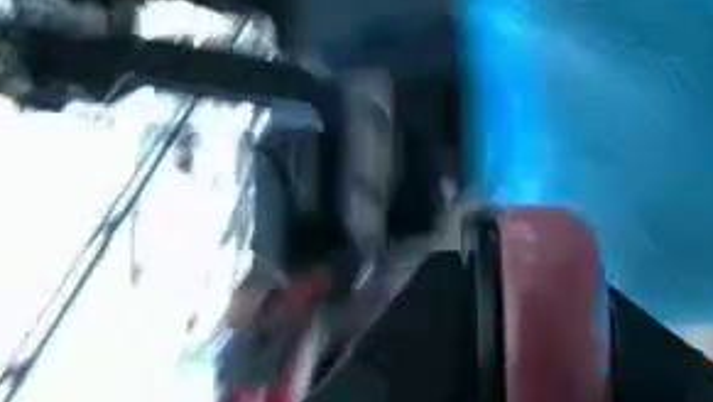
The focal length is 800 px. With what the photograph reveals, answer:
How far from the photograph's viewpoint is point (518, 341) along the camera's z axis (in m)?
0.067

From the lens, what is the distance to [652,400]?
0.213 ft

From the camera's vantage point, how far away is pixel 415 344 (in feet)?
0.251

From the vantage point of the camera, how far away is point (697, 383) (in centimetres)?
6.7

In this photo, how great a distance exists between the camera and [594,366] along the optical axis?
0.066 m

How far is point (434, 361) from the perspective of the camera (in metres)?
0.073

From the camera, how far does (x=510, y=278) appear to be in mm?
68

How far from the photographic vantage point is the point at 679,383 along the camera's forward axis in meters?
0.067
